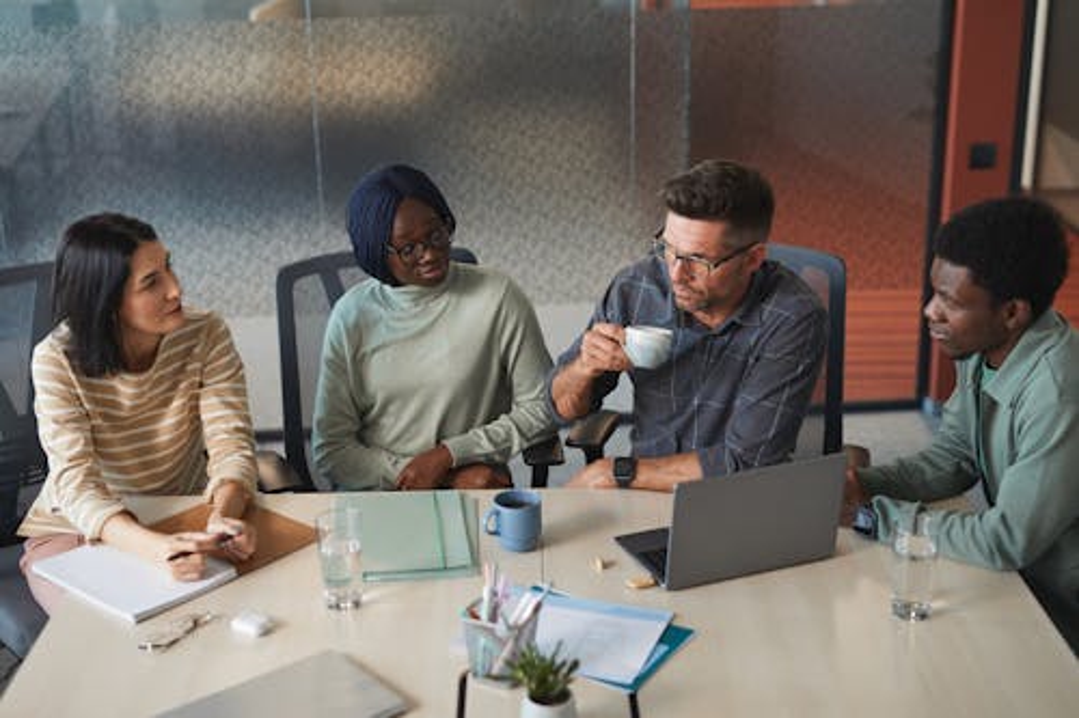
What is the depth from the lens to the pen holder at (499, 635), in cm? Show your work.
Edges: (478, 600), (479, 678)
Actual size across the view ≈ 10.0 cm
Size in the image = sqrt((479 - 478)^2 + (678 - 600)^2) = 78 px
Focal length ≈ 1120 px
Distance from the camera = focal length * actual size / size in the image = 1120 * 10.0 / 78 = 143.6 cm
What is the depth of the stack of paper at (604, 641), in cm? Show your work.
Edges: (538, 613), (688, 638)
Actual size across the view ≈ 21.2 cm
Size in the image = sqrt((688 - 538)^2 + (638 - 613)^2) = 152 px
Distance from the camera = focal length * actual size / size in the image = 1120 * 21.2 / 152 = 156.2 cm
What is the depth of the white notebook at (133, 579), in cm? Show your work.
Edges: (34, 562), (220, 586)
Actual size across the view ≈ 29.3 cm
Size in the image = sqrt((220 - 34)^2 + (586 - 562)^2) = 188 px
Distance from the camera = focal length * actual size / size in the image = 1120 * 29.3 / 188 = 174.6 cm
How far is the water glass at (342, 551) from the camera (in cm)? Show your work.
Edges: (335, 505), (340, 609)
Actual size across the view ≈ 15.6 cm
Size in the image = sqrt((340 - 335)^2 + (609 - 505)^2) = 104 px
Distance from the camera = focal length * actual size / size in the image = 1120 * 15.6 / 104 = 168.0 cm
